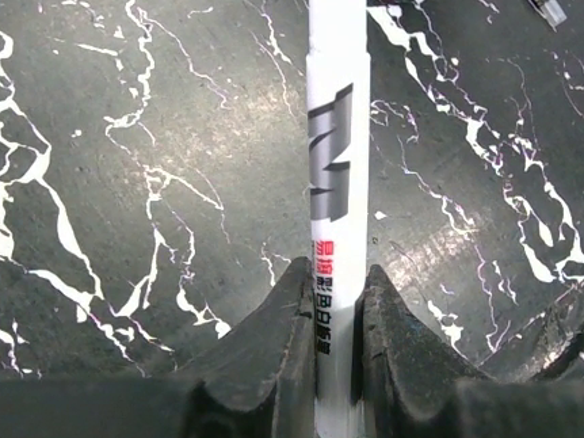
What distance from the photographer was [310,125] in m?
0.096

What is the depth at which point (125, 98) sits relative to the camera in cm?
28.6

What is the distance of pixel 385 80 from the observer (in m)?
0.310

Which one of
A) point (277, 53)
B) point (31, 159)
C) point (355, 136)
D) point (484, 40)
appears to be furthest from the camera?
point (484, 40)

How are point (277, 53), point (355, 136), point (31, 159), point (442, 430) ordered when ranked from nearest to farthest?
point (442, 430) → point (355, 136) → point (31, 159) → point (277, 53)

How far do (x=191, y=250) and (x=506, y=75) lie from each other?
199mm

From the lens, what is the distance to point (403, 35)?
31.4cm

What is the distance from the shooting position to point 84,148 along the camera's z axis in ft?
0.920

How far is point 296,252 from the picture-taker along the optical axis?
29.5 cm

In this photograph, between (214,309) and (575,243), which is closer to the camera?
(214,309)

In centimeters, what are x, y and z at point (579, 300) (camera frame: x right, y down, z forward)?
(16.6, 4.7, 32.4)

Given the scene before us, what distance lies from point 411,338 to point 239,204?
0.671ft

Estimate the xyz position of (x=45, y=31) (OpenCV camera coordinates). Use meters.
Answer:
(-0.114, -0.087, 0.281)

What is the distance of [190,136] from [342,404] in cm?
19.5

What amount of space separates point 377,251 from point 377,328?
20.5 centimetres

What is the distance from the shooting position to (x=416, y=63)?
314 millimetres

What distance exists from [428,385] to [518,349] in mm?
269

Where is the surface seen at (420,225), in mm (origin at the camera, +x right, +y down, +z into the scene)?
(69, 4, 308)

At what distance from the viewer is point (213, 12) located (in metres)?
0.296

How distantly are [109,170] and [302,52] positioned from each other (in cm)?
11.3

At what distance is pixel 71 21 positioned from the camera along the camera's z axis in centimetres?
28.4

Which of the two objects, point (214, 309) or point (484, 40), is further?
point (484, 40)

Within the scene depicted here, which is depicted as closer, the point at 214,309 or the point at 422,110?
the point at 214,309
